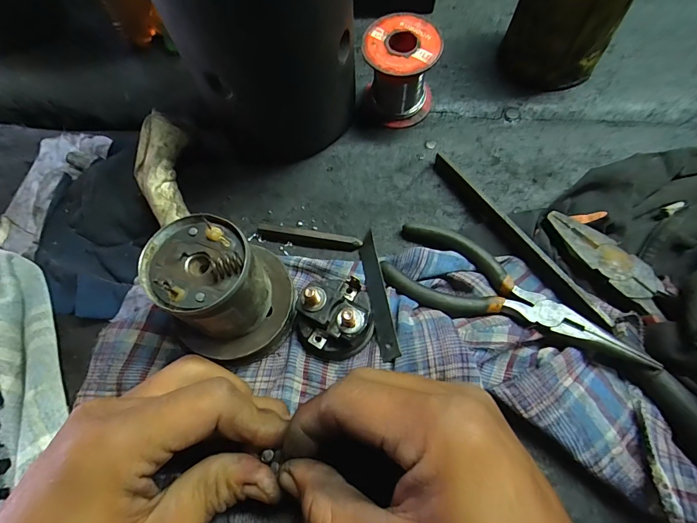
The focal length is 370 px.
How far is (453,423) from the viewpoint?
4.86 inches

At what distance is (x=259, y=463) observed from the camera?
0.564 ft

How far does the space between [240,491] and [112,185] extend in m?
0.208

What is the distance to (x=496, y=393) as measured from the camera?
0.667 ft

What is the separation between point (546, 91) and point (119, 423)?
0.351m

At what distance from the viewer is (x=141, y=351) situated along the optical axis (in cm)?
22.2

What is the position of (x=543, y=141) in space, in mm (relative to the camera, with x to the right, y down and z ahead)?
(147, -91, 280)

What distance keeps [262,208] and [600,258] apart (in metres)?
0.223

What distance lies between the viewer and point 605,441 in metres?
0.184

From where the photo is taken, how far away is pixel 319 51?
0.213 metres

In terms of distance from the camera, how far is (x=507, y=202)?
260mm

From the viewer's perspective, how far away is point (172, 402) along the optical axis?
0.153m

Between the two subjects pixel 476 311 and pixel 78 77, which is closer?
pixel 476 311

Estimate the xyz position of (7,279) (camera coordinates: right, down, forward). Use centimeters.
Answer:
(-21.9, 1.1, 23.9)

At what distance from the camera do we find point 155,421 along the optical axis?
0.147 m

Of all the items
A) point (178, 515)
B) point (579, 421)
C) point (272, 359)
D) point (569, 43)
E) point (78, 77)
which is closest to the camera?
point (178, 515)

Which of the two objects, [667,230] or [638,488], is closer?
[638,488]

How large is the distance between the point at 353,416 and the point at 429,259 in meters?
0.123

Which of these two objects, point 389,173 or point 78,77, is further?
point 78,77

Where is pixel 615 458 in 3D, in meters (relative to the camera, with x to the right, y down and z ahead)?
(0.131, 0.096, 0.182)

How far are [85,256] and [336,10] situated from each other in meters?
0.221

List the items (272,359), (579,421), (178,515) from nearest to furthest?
(178,515), (579,421), (272,359)

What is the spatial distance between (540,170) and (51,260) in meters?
0.350
